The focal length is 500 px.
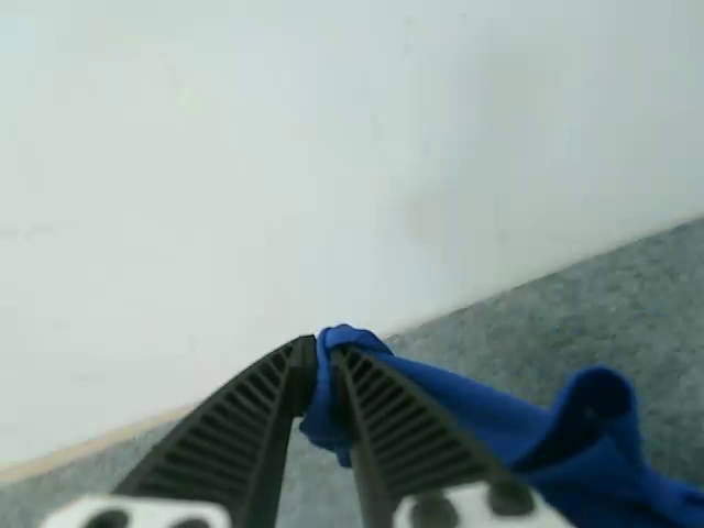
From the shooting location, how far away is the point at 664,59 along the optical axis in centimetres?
25.5

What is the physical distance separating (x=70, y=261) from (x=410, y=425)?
0.253 meters

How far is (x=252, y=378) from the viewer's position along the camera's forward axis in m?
0.112

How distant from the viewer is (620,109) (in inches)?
10.65

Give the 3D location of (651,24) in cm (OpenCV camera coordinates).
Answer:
(14.8, -11.8, 24.3)

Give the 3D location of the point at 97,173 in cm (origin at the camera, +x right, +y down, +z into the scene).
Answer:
(-12.6, -4.6, 24.9)

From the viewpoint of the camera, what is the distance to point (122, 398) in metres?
0.368

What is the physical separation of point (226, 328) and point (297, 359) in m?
0.226

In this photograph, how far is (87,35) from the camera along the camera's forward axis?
0.210 m

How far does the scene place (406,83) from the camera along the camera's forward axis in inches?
9.67

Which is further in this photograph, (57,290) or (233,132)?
(57,290)

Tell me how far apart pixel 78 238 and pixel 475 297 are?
0.252 meters

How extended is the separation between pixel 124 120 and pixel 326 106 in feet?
0.313

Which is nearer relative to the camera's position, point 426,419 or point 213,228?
point 426,419

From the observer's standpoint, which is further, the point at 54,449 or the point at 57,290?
the point at 54,449

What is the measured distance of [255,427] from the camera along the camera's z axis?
96mm

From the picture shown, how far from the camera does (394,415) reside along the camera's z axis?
0.099 metres
